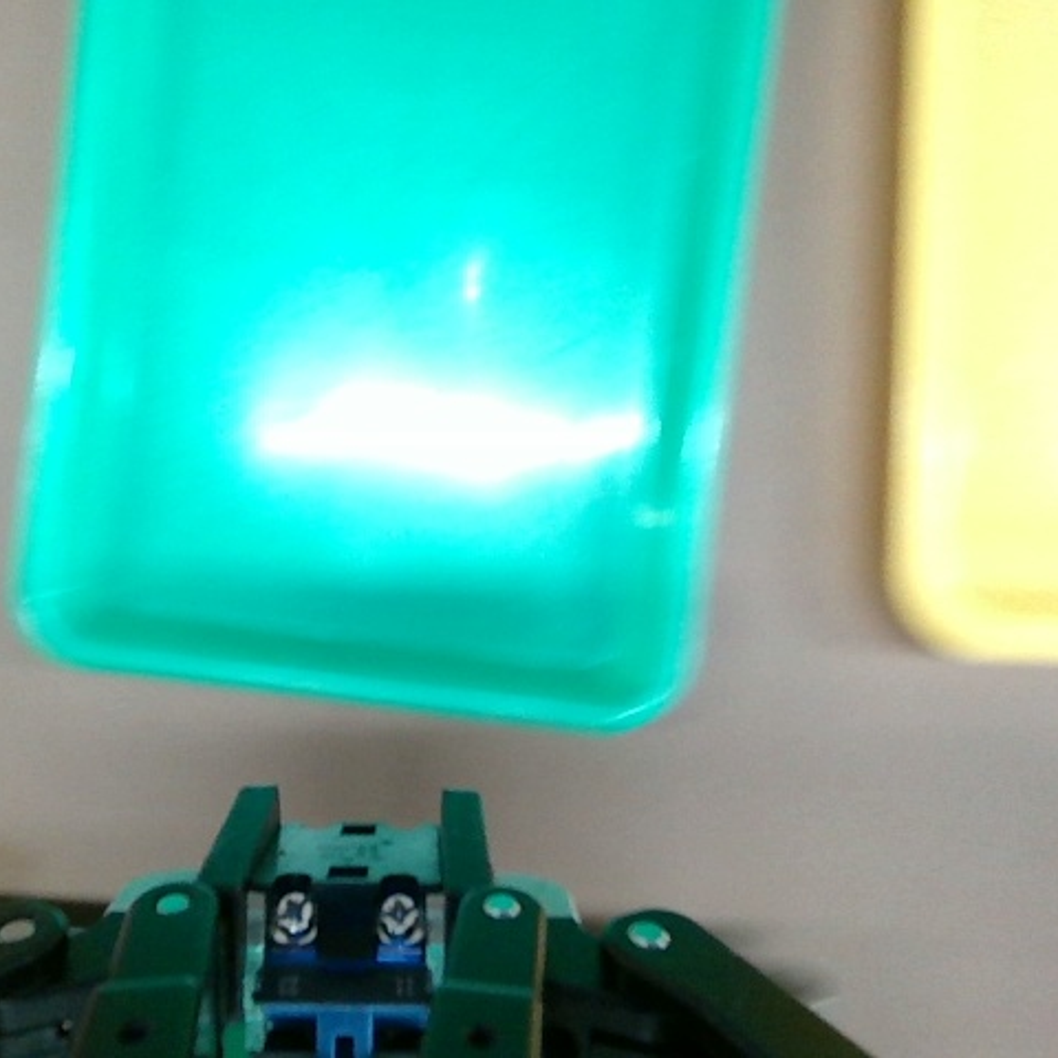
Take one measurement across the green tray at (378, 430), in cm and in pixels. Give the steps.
True span: about 25.4 cm
Edges: (50, 288), (726, 370)
Span in the image = sqrt((726 - 50)^2 + (370 - 288)^2) = 681 px
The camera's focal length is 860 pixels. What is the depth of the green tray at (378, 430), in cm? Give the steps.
Distance from the camera = focal length * true span / span in the image = 860 * 25.4 / 681 = 32.1 cm
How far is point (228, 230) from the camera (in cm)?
33.7
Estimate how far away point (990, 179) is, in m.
0.329
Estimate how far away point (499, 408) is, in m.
0.337
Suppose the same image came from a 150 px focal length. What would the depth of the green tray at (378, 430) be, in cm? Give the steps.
Distance from the camera = focal length * true span / span in the image = 150 * 25.4 / 681 = 5.6 cm
